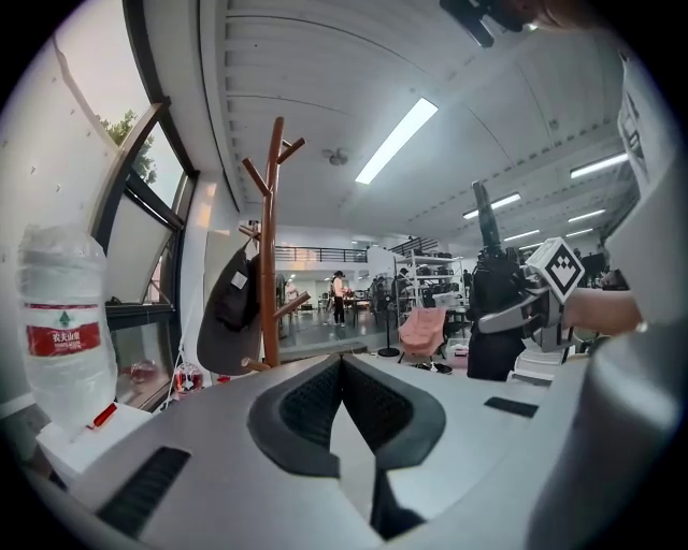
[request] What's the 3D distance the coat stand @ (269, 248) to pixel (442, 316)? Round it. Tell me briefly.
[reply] ~268 centimeters
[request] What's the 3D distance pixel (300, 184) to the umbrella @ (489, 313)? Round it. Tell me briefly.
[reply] ~269 centimeters
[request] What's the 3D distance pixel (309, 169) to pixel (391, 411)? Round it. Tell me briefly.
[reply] ~247 centimeters
